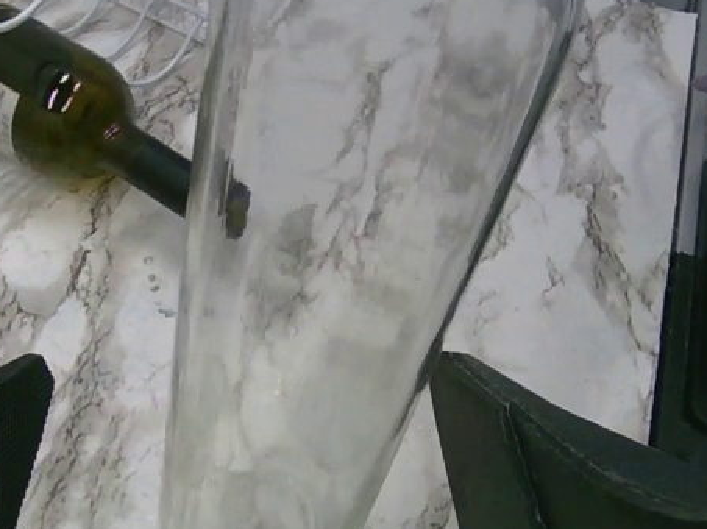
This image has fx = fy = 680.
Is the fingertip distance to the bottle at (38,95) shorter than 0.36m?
yes
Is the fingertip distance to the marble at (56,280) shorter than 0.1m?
no
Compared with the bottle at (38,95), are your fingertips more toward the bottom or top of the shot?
bottom
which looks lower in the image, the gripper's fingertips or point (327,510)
point (327,510)
